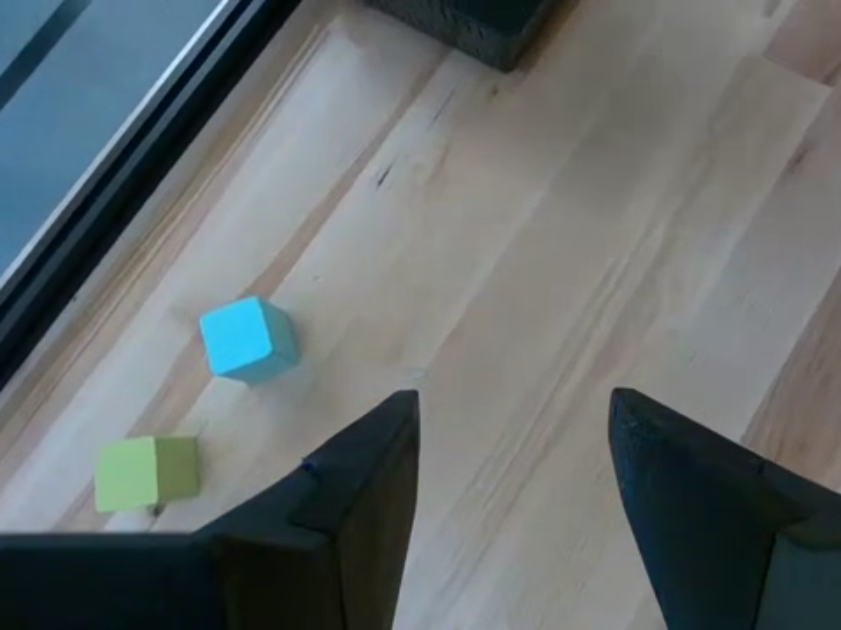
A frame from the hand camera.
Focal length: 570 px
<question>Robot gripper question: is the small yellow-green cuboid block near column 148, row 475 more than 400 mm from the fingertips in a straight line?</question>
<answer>No</answer>
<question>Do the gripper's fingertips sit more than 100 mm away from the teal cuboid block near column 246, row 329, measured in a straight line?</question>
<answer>Yes</answer>
